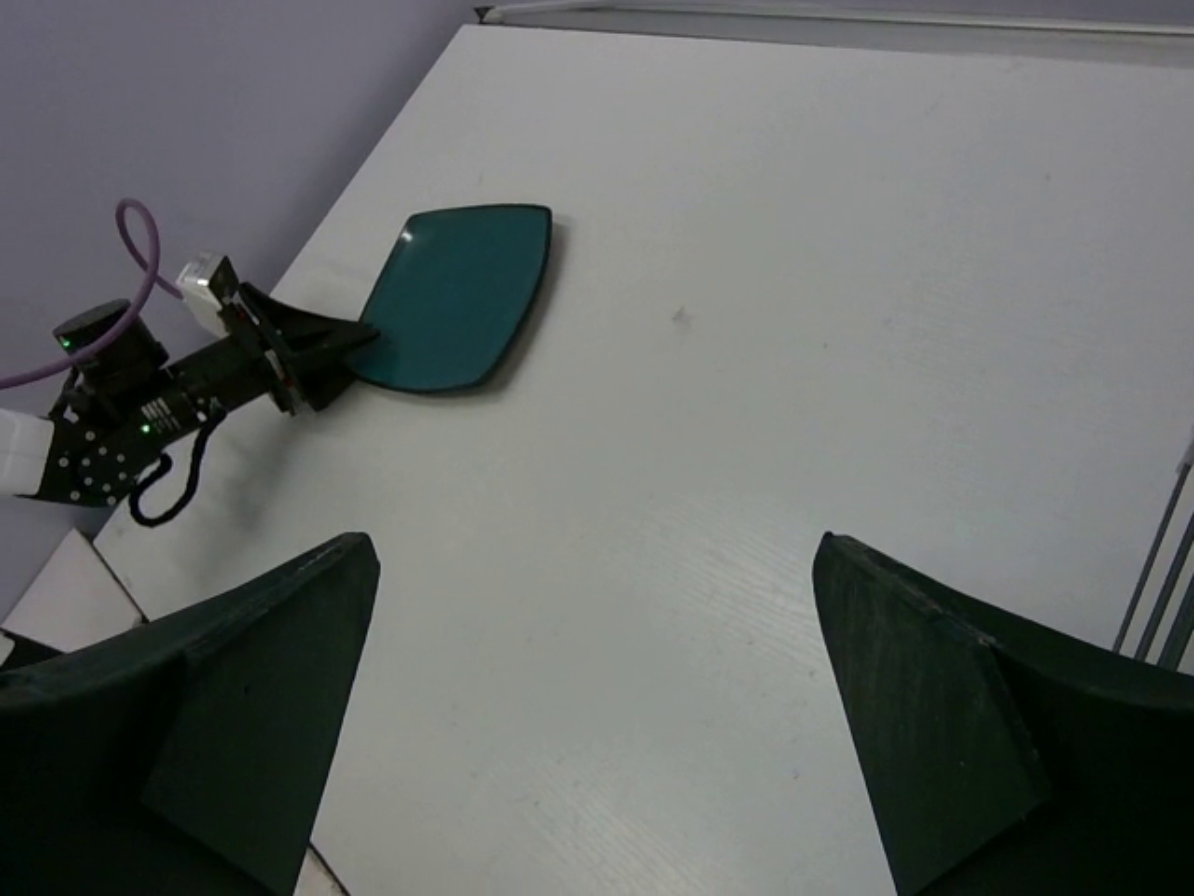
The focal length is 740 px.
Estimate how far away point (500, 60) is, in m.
0.779
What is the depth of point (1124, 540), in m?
0.350
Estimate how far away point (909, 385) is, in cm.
43.2
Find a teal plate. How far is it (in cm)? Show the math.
Location: (458, 299)
Endpoints: (409, 391), (494, 205)
Span in the image = sqrt((494 - 409)**2 + (391 - 205)**2) = 205 px
Real span ~ 18.3 cm
Distance = focal length * real span / span in the image = 740 * 18.3 / 205 = 66.1 cm
